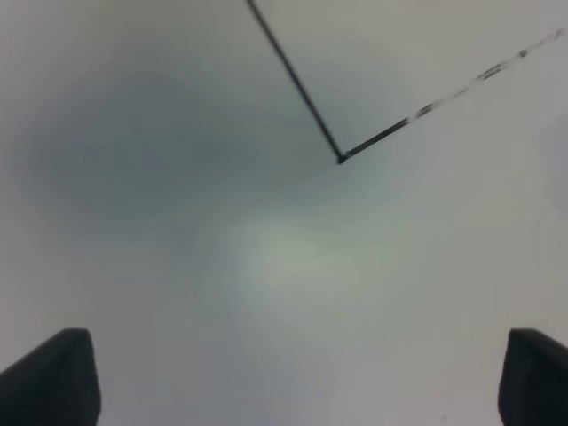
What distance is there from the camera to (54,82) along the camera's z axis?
0.710 feet

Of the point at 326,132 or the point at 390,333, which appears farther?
the point at 390,333

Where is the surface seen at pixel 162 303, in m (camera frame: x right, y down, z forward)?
(-0.057, 0.039, 0.244)

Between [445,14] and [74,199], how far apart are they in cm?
17.5

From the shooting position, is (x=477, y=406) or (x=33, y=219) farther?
(x=477, y=406)

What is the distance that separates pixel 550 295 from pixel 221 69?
0.192 metres

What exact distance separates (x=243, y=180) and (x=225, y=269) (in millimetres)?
42

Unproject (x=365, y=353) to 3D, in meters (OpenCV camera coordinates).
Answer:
(0.037, 0.067, 0.264)

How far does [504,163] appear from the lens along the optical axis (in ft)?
0.819

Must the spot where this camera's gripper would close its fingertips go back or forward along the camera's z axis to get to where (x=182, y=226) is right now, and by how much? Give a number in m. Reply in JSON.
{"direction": "forward", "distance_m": 0.113}

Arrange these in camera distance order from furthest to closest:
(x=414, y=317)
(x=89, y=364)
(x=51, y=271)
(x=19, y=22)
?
1. (x=414, y=317)
2. (x=51, y=271)
3. (x=19, y=22)
4. (x=89, y=364)

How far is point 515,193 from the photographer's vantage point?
0.833ft

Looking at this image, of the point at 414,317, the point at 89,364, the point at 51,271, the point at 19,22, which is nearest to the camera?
the point at 89,364

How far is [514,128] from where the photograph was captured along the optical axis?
24.6 centimetres

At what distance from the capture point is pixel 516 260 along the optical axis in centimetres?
26.2

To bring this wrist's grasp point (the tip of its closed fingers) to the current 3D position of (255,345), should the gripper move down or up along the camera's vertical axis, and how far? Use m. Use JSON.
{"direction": "down", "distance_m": 0.031}

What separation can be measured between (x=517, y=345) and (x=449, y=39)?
15.8 centimetres

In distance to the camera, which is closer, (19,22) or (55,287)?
(19,22)

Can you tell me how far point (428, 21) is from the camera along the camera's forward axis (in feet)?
0.754

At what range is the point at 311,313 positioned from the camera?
10.04 inches

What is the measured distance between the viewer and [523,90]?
243mm

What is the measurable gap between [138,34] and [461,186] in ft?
0.508

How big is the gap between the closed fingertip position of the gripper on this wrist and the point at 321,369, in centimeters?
14.6

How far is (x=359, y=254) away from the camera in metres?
0.251

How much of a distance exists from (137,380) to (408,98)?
0.582 ft

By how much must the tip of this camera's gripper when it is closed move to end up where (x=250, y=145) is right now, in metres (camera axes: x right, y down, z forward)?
(-0.020, -0.061, 0.109)

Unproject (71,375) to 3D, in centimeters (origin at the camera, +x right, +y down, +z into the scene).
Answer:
(-4.3, 3.2, 10.8)
